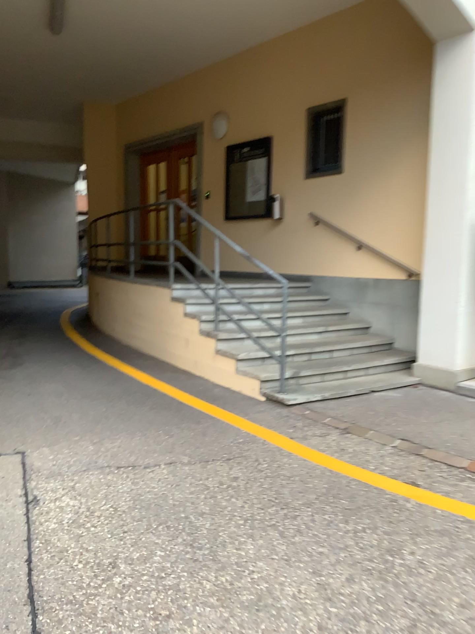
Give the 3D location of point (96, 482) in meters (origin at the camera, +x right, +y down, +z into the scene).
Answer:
(-0.78, 0.96, 2.91)

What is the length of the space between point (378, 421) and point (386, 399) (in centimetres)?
57

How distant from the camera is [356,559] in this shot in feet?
7.64

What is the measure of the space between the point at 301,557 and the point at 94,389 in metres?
2.76

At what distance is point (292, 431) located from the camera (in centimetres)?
386

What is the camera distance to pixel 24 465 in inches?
120

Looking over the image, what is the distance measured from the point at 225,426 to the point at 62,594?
6.40ft

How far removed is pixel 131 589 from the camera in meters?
2.09

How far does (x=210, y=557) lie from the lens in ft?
7.58

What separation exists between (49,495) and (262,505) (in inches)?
44.1

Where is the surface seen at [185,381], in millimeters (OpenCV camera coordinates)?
(-477, 667, 4906)

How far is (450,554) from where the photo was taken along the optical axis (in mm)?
2391

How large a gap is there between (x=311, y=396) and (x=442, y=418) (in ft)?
3.47

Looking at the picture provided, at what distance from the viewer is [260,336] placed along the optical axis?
4.82 meters

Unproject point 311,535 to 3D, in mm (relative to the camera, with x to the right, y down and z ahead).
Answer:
(361, 1077, 2514)

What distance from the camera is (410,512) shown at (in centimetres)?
274

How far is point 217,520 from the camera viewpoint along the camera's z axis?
2613 millimetres
